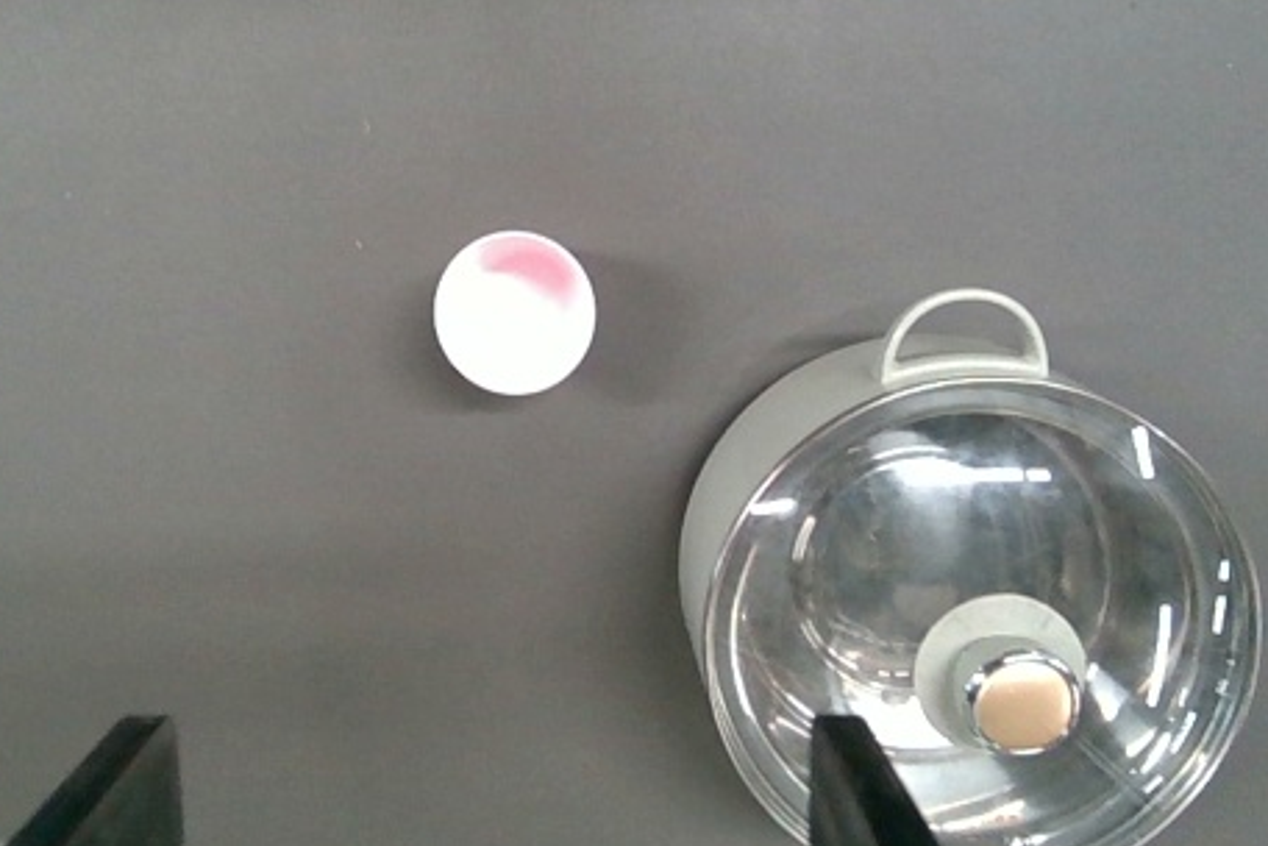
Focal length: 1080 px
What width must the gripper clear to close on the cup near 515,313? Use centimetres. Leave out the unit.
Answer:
8.2
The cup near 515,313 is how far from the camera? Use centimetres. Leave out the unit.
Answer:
54.8
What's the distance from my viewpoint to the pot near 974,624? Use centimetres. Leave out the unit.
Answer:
43.5
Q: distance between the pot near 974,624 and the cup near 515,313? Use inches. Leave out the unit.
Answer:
10.1
